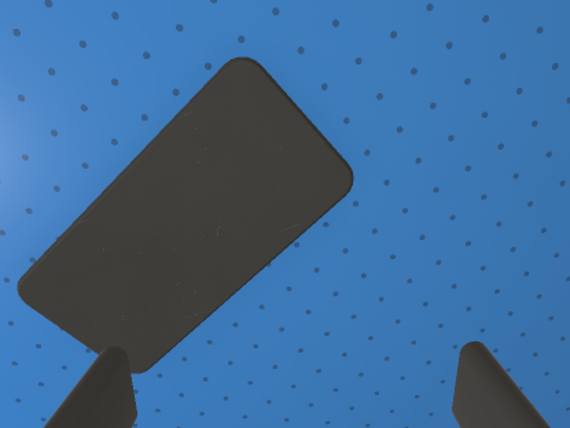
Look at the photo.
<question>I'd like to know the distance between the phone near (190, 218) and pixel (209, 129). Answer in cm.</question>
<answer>4.0</answer>
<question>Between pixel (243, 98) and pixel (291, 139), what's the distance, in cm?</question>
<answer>2.5</answer>
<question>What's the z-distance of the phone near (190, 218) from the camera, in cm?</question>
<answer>17.2</answer>
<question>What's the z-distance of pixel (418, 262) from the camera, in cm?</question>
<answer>19.2</answer>
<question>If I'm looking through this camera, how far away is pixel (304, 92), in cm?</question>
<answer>16.5</answer>
